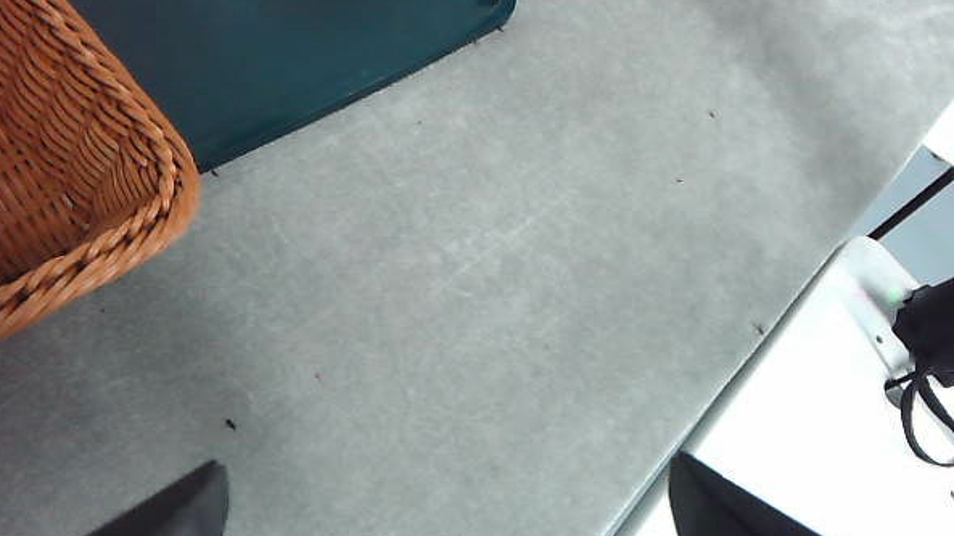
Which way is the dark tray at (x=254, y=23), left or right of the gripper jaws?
I'm going with left.
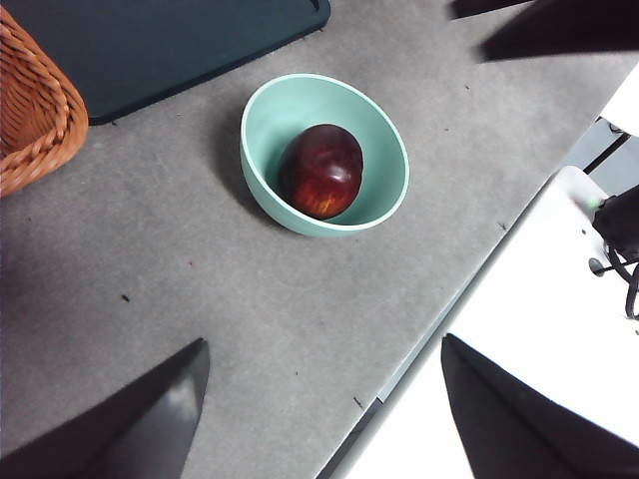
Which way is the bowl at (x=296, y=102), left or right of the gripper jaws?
I'm going with left.
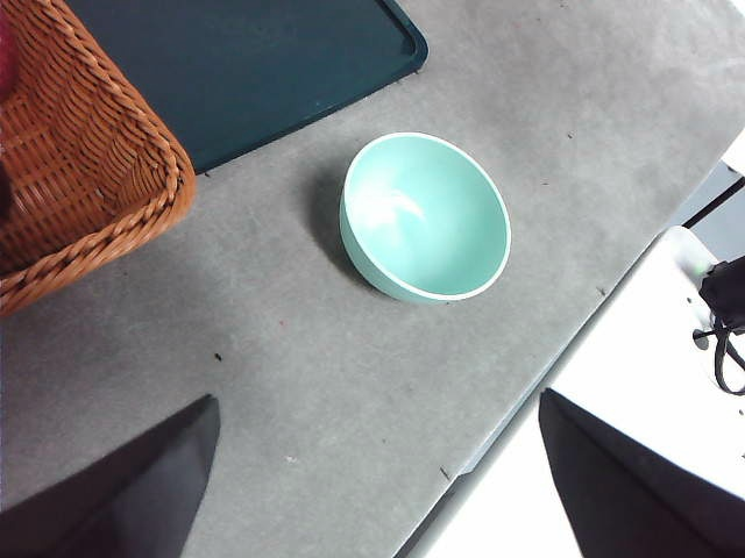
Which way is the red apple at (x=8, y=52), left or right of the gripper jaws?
I'm going with left.
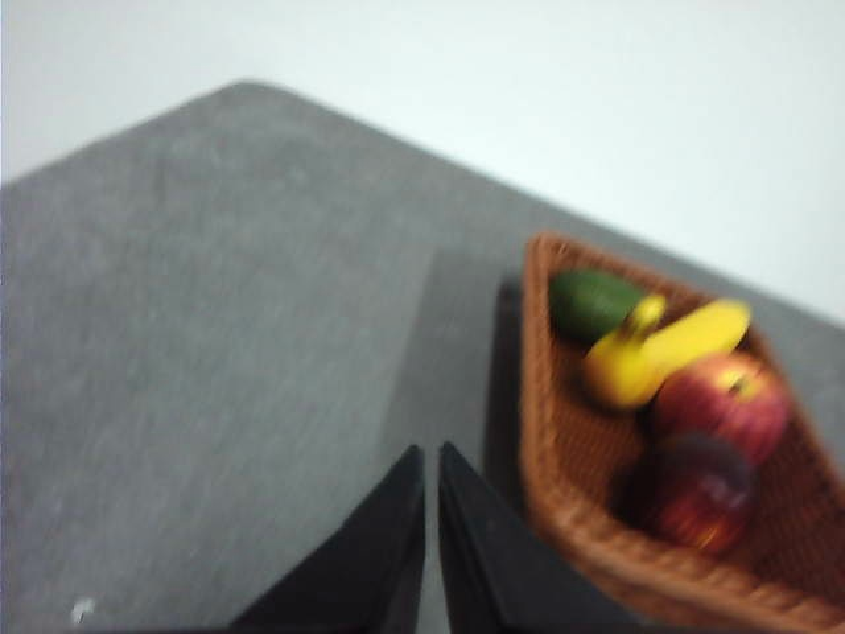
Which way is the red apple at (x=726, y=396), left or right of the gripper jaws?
I'm going with right.
